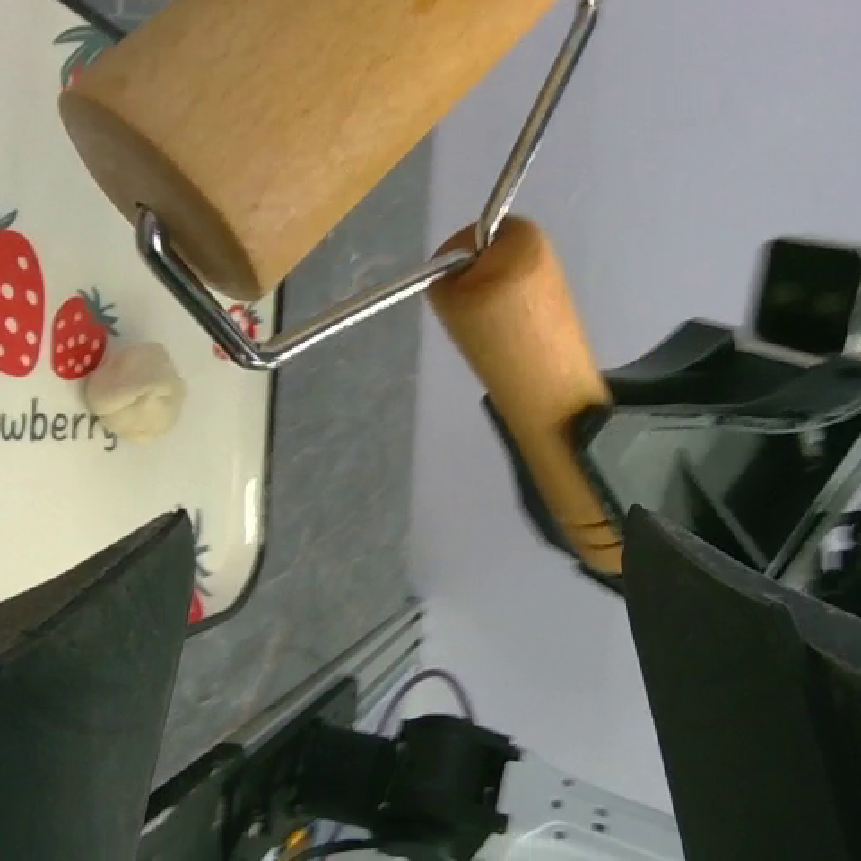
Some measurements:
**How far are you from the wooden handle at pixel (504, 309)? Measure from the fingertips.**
About 5.5 cm.

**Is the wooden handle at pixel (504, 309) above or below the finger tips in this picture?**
Above.

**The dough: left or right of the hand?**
Left.

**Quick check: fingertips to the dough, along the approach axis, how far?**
About 13.8 cm.

